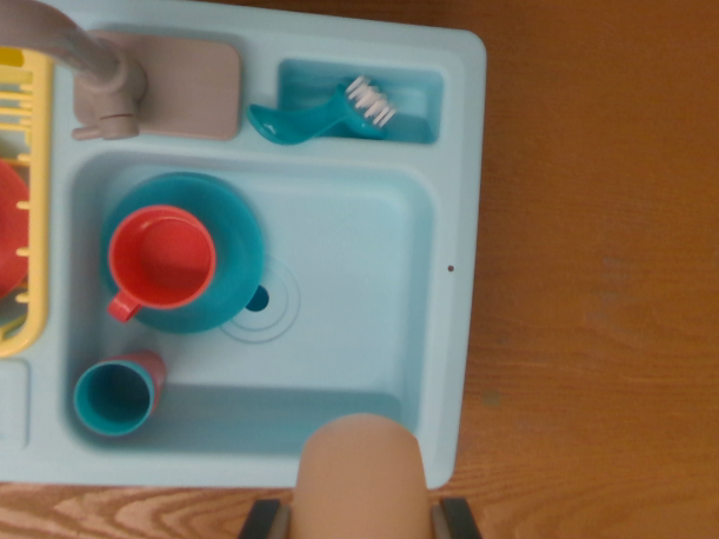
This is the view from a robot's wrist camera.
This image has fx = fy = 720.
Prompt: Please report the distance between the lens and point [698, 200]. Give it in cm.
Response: Maybe 52 cm.

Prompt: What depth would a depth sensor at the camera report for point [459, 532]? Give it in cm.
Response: That's 13 cm.

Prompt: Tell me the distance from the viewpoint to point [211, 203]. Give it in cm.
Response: It's roughly 45 cm from the lens.

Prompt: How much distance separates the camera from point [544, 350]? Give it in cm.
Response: I'd say 52 cm.

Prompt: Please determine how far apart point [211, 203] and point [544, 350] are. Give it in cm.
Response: I'd say 26 cm.

